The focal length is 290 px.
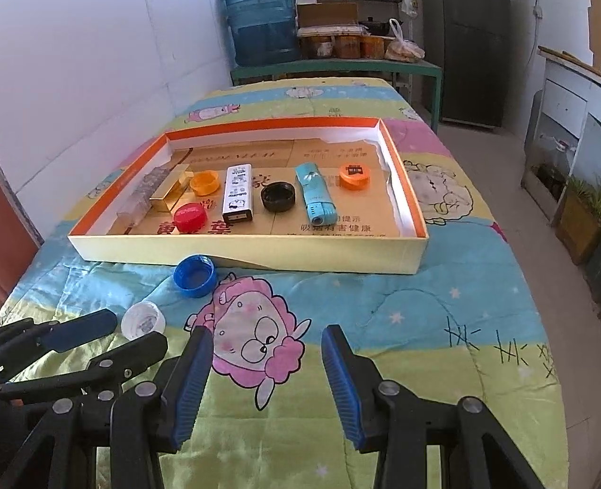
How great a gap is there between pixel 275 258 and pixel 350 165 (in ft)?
0.440

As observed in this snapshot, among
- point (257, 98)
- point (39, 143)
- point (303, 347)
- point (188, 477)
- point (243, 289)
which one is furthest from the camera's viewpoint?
point (257, 98)

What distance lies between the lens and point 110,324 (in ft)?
0.557

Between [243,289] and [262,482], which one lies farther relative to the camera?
[243,289]

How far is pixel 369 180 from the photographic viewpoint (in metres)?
0.270

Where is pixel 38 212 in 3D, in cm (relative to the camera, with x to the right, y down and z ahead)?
(-32.2, -4.5, 24.9)

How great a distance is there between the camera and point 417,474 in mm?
45

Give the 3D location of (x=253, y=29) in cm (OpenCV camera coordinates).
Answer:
(-15.3, -82.4, 87.5)

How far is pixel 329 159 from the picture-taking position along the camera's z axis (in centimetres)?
31.7

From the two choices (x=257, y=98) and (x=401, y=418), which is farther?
(x=257, y=98)

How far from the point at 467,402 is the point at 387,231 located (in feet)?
0.559

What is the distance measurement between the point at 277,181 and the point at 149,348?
7.73 inches

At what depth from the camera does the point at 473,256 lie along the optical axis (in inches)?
8.01

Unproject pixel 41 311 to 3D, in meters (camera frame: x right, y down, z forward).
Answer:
(-0.234, 0.059, 0.181)

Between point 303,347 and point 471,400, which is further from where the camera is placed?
point 303,347

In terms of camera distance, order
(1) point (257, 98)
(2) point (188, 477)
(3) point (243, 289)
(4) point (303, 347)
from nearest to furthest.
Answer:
(2) point (188, 477)
(4) point (303, 347)
(3) point (243, 289)
(1) point (257, 98)

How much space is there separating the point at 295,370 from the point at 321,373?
15 mm

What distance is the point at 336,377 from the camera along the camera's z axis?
93 millimetres

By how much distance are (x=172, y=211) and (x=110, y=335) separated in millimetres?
140

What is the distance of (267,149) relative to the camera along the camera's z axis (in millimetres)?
352

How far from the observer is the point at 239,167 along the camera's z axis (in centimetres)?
28.7

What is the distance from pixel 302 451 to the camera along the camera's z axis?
4.56 inches

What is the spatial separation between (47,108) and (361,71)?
1.090 m
